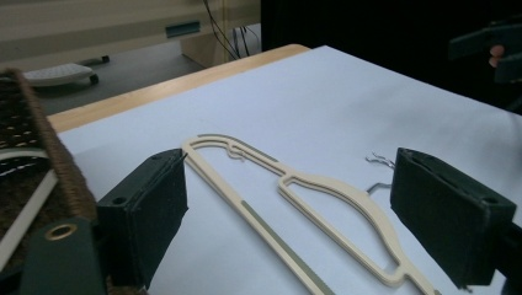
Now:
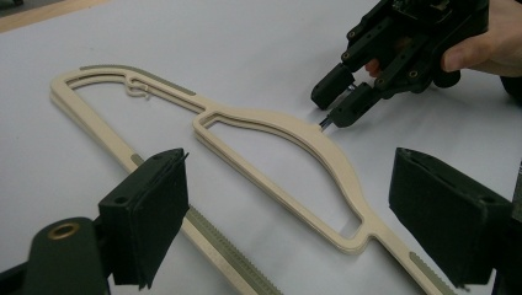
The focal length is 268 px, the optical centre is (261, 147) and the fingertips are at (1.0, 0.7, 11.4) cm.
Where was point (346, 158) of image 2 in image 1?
[387, 218]
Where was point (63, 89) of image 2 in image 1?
[189, 149]
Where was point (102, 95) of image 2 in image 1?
[212, 155]
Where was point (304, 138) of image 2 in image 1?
[355, 199]
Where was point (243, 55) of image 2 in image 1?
[308, 133]
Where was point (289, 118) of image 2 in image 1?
[344, 184]
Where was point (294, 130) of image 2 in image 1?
[348, 193]
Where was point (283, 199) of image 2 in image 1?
[343, 242]
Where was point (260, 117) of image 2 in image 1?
[323, 182]
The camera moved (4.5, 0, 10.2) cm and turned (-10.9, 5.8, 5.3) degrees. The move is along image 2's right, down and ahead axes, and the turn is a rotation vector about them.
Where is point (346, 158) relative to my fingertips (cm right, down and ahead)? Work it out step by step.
Same point in image 1: (387, 218)
Lens distortion: small, but the parallax is too slight for a reliable depth
Depth ~ 20.8 cm
Right of the camera = (x - centre x) * depth / focal length = (346 - 261) * 20.8 / 268 = 6.6 cm
Down from the camera = (y - centre y) * depth / focal length = (158 - 147) * 20.8 / 268 = 0.9 cm
Offset = (right, down, depth) - fingertips = (6.6, 0.9, 20.8) - (1.0, 0.7, 11.4) = (5.6, 0.2, 9.4) cm
Between the fingers? no
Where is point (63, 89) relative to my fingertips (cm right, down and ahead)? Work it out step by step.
Same point in image 1: (189, 149)
Lens distortion: small
Corrected for the turn = (189, 149) rotated by (10.9, -5.8, -5.3) degrees = (156, 105)
Parallax in x = 156 - 63 = 93 px
Pixels from centre = 156 - 261 = -105 px
Depth = (focal length * move right - pixels from centre * move ahead) / parallax = (268 * 4.5 - (-105) * 10.2) / 93 = (1206 - (-1071)) / 93 = 2277 / 93 = 24.5 cm
Right of the camera ~ -18.3 cm
Down from the camera ~ -5.4 cm
Offset = (right, down, depth) - fingertips = (-18.3, -5.4, 24.5) - (1.0, 0.7, 11.4) = (-19.3, -6.1, 13.1) cm
Between the fingers? no
